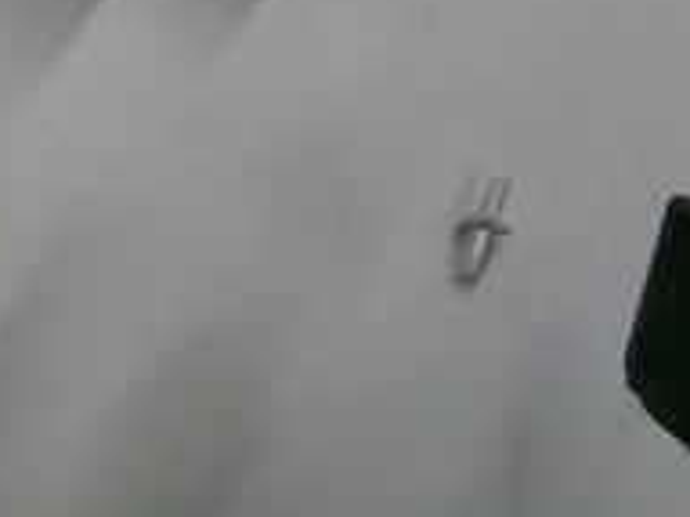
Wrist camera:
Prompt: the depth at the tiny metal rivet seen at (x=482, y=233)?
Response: 6.2 in

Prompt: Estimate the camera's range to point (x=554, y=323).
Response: 6.2 in

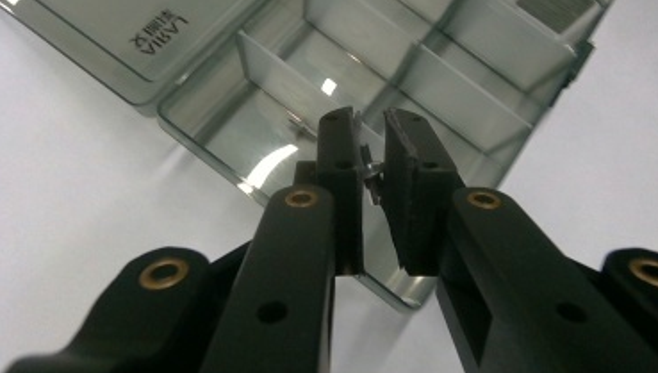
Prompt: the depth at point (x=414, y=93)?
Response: 8.2 in

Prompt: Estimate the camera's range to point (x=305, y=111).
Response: 7.5 in

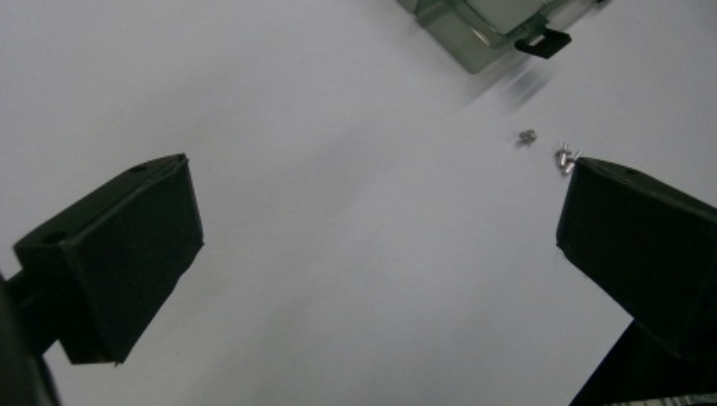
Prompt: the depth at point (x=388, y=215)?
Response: 8.7 in

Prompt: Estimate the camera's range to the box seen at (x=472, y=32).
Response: 9.3 in

